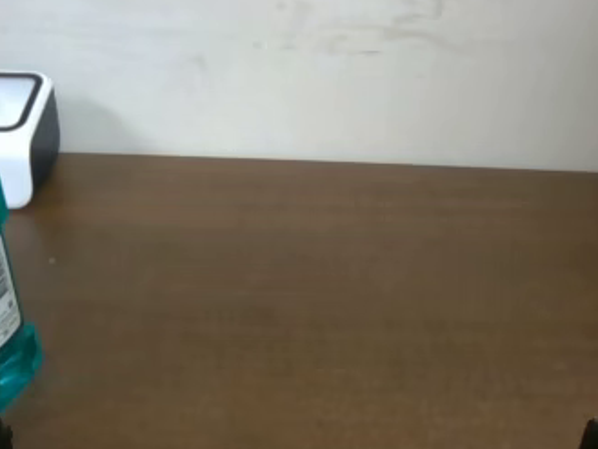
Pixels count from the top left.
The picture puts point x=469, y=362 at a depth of 37 cm.
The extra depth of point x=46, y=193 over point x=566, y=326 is 14 cm.
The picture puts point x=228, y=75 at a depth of 60 cm.
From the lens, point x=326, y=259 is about 47 cm away.
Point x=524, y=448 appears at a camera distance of 31 cm.
